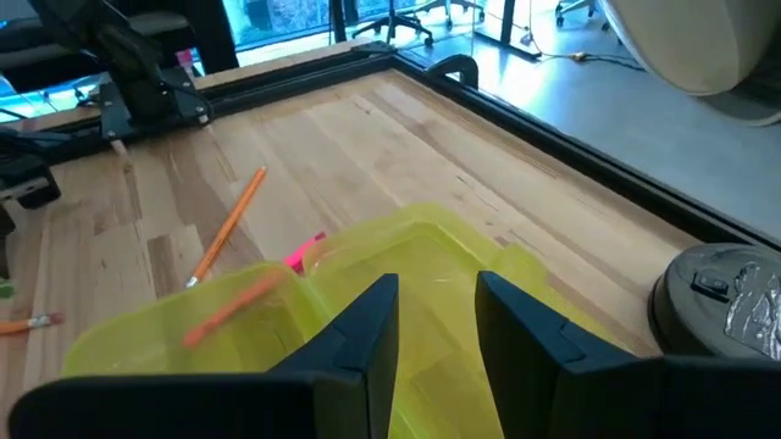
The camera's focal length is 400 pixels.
How far do I shift left or right to line up with the orange pencil @ 242,203 (millimeters)?
left 171 mm
Project the fingertip-to-orange pencil @ 242,203 vector onto the approach axis: how long is it (millimeters)?
290 mm
